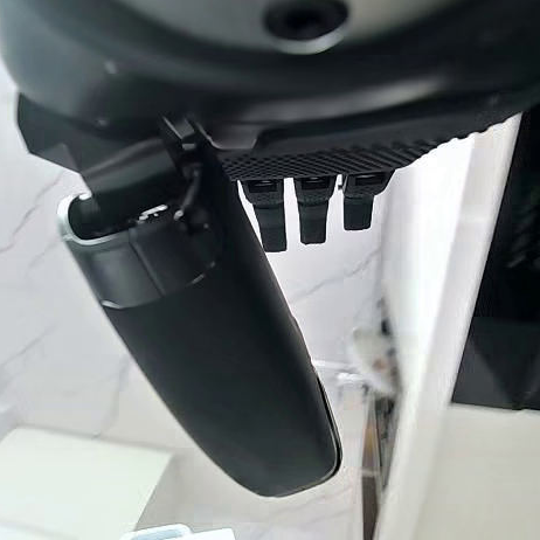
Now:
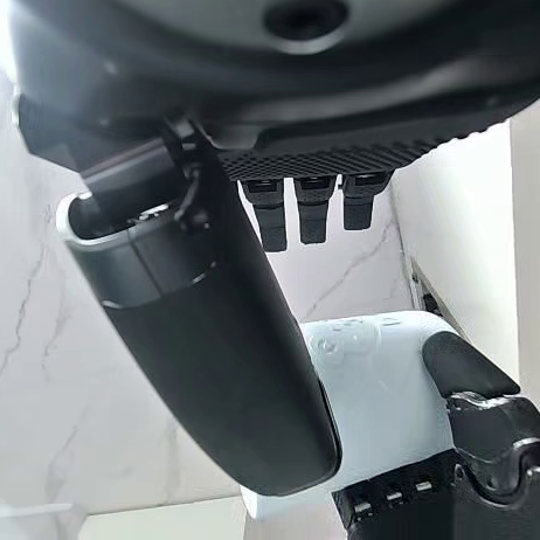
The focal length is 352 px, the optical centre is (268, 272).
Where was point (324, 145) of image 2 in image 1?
on the gripper
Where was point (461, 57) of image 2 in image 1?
on the gripper
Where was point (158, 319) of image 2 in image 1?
on the gripper
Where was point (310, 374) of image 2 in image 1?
on the gripper
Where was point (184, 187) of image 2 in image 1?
on the gripper
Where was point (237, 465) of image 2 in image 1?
on the gripper
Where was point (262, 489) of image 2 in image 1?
on the gripper
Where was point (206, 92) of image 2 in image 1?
on the gripper
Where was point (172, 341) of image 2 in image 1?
on the gripper
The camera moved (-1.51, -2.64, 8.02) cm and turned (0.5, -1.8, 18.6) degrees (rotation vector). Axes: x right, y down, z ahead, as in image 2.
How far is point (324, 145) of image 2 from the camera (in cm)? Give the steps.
Same point in image 1: it moves with the camera, so can't triangulate
Estimated depth ~ 6.2 cm
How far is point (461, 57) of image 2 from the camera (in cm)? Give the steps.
Same point in image 1: it moves with the camera, so can't triangulate
Estimated depth ~ 4.5 cm
